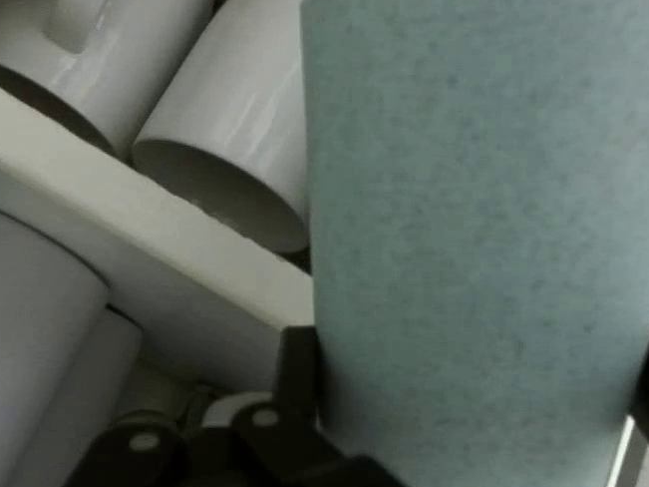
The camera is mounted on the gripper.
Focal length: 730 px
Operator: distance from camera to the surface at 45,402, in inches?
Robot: Approximately 10.4 in.
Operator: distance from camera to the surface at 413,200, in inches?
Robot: Somewhere near 4.8 in.
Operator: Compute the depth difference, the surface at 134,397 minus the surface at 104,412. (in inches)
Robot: The surface at 134,397 is farther by 5.5 in.
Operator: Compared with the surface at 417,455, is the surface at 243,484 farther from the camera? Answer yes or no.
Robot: No
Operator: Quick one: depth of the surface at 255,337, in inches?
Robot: Its depth is about 10.1 in.
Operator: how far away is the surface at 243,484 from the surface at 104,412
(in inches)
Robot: My estimate is 9.3 in.
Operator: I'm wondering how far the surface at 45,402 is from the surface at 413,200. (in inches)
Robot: Around 7.7 in.
